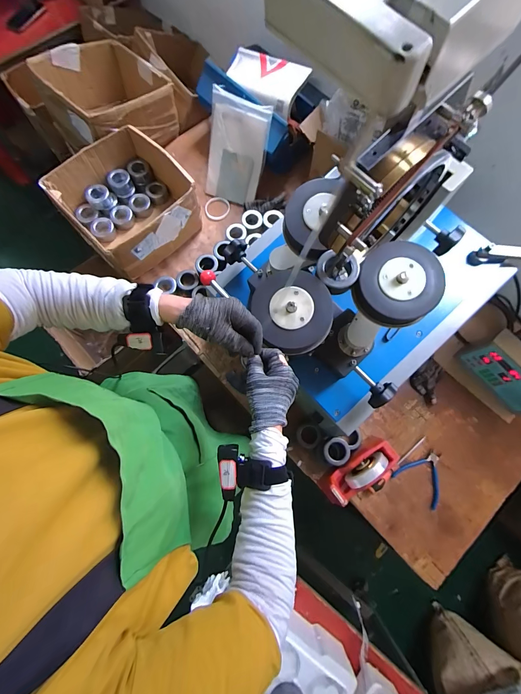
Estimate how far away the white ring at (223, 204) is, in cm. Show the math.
Opposite edges: (204, 209), (230, 209)
Actual span across the view ≈ 9.1 cm
Span in the image = 230 - 204 = 26 px
Focal length ≈ 290 px
Depth = focal length * actual span / span in the image = 290 * 9.1 / 26 = 101.5 cm
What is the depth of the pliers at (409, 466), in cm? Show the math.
Opposite edges: (432, 453), (432, 510)
Actual span across the view ≈ 15.7 cm
Span in the image = 510 - 453 = 57 px
Depth = focal length * actual span / span in the image = 290 * 15.7 / 57 = 79.9 cm
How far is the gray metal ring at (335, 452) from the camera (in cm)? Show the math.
Opposite edges: (336, 436), (336, 467)
Actual span across the view ≈ 8.0 cm
Span in the image = 467 - 436 = 31 px
Depth = focal length * actual span / span in the image = 290 * 8.0 / 31 = 74.8 cm
